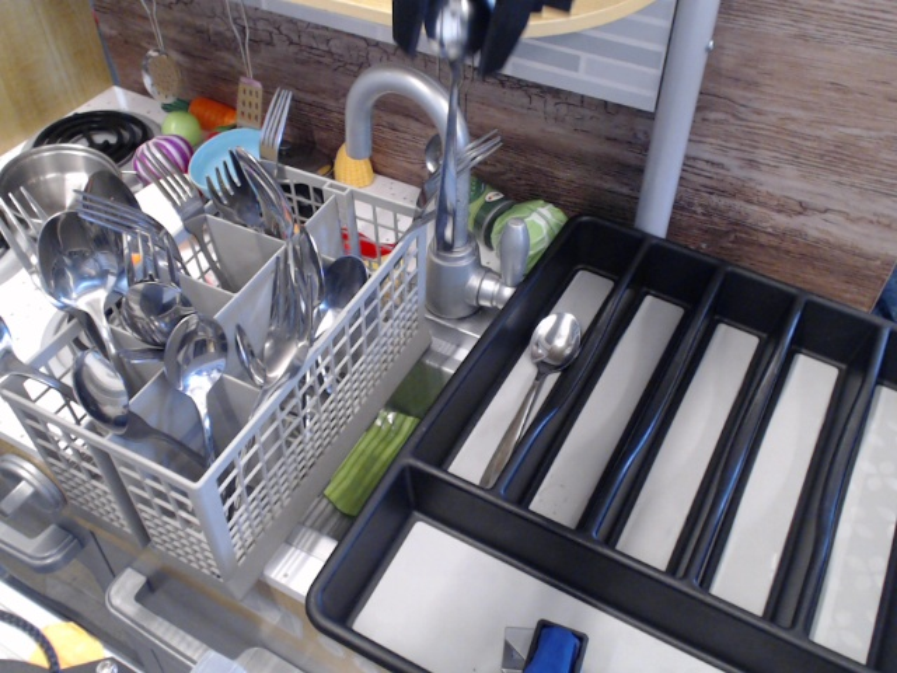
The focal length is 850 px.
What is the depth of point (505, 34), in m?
0.404
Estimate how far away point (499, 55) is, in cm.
41.4
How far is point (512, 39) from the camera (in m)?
0.406
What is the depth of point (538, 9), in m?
0.402
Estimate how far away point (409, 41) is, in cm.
41.5
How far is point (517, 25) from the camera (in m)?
0.399
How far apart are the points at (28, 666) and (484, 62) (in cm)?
31.9
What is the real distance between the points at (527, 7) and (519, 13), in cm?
0.5
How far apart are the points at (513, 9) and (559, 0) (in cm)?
2.3
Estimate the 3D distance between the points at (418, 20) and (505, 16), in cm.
4.2
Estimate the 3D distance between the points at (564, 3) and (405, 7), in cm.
7.4
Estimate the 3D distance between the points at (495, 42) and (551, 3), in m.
0.031
